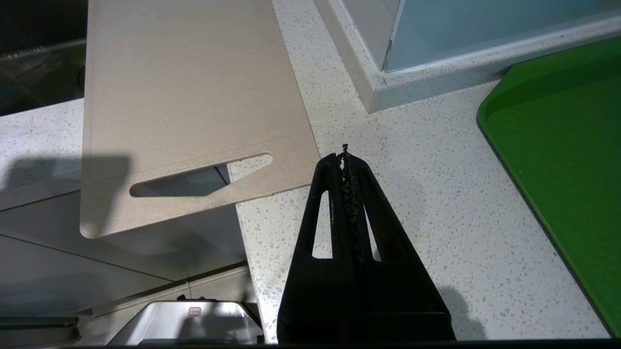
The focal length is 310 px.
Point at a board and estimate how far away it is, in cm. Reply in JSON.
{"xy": [189, 87], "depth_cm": 36.6}
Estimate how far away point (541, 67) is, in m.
0.356
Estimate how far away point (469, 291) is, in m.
0.275
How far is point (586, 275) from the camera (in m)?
0.272
